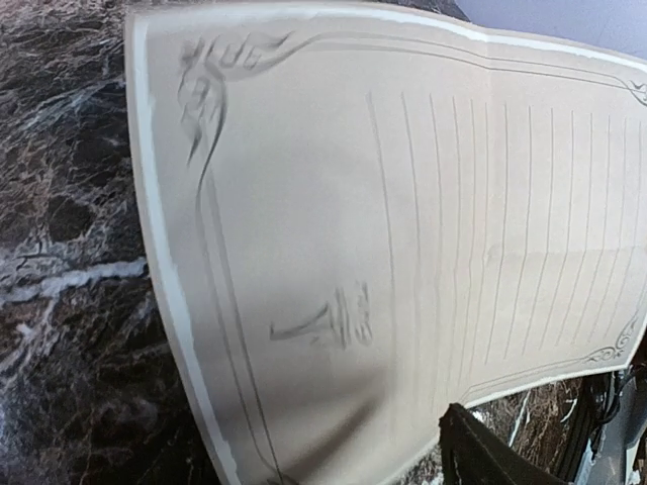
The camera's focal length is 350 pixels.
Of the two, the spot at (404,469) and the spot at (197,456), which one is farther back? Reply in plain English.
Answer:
Out of the spot at (404,469) and the spot at (197,456), the one further from the camera is the spot at (404,469).
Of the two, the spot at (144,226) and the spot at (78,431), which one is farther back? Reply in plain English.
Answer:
Out of the spot at (144,226) and the spot at (78,431), the one further from the camera is the spot at (144,226).
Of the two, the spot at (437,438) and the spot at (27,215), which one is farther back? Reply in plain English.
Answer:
Out of the spot at (437,438) and the spot at (27,215), the one further from the camera is the spot at (437,438).
